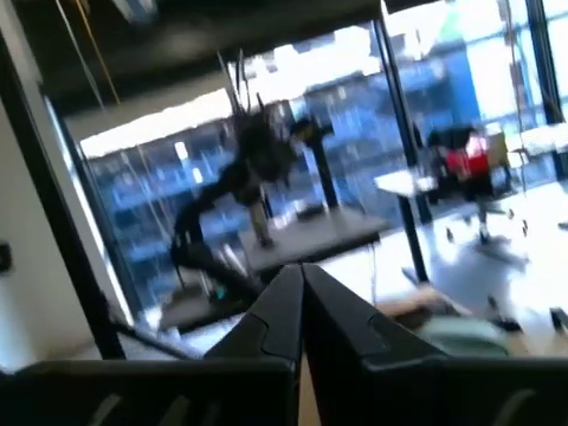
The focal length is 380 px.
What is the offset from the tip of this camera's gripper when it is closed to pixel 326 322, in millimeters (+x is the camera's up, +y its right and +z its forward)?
(-3, 3, -33)

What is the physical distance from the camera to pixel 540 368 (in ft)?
0.119

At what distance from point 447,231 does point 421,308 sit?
349.8 centimetres

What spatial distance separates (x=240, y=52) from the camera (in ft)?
12.318

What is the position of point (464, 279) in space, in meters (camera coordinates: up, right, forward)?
(-0.538, 1.448, 3.145)

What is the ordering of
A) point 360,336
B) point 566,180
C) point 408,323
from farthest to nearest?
1. point 566,180
2. point 408,323
3. point 360,336

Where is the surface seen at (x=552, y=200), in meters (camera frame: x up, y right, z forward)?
(0.127, 2.707, 3.980)

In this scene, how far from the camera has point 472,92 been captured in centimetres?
428.0

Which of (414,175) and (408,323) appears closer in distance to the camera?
(408,323)

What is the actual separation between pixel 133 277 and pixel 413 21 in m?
3.915

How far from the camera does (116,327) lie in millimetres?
768

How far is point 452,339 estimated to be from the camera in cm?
49.6

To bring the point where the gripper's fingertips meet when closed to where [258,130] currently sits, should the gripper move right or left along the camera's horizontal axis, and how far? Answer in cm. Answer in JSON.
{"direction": "left", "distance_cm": 5.2}

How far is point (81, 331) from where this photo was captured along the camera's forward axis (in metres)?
3.423

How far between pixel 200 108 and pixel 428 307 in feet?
10.774

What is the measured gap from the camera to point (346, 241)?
1.246 m

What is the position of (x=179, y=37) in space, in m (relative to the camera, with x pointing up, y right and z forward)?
(1.689, -1.010, 3.631)

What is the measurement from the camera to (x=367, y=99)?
4106 millimetres

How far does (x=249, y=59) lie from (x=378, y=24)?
1.384 metres

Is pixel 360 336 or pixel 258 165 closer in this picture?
pixel 360 336

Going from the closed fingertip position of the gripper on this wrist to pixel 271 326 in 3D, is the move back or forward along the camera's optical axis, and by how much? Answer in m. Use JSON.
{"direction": "back", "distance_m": 0.041}

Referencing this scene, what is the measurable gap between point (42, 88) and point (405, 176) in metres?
3.421

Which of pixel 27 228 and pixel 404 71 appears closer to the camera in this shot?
pixel 27 228

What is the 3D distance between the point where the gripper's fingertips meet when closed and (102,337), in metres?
0.782

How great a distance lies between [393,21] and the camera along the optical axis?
4.032 m

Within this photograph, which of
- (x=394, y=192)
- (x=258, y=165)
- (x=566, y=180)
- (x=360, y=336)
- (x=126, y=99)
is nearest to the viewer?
(x=360, y=336)

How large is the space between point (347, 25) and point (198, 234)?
147.09 inches
